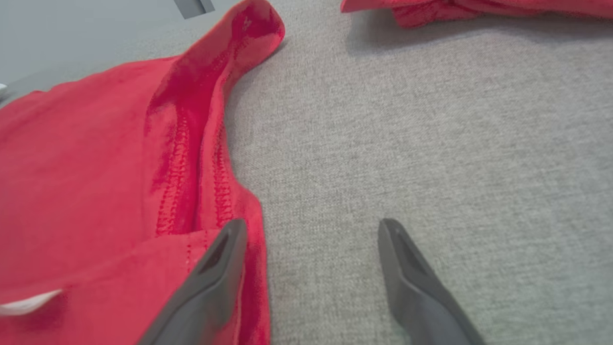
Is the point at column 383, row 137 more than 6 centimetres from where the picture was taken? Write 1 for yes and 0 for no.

1

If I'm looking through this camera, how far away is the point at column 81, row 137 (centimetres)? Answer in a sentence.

Looking through the camera, the point at column 81, row 137 is about 18.2 centimetres away.

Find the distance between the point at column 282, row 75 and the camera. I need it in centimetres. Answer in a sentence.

Relative to the camera, the point at column 282, row 75 sits at a depth of 17.5 centimetres.

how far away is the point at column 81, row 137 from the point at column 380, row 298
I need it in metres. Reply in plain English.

Straight-line distance, the point at column 380, row 298 to the point at column 81, row 137: 0.181 metres.

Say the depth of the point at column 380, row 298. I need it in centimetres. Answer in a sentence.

The range from the camera to the point at column 380, row 298 is 9.0 centimetres.

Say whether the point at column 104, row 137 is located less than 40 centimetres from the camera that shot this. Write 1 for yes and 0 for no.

1

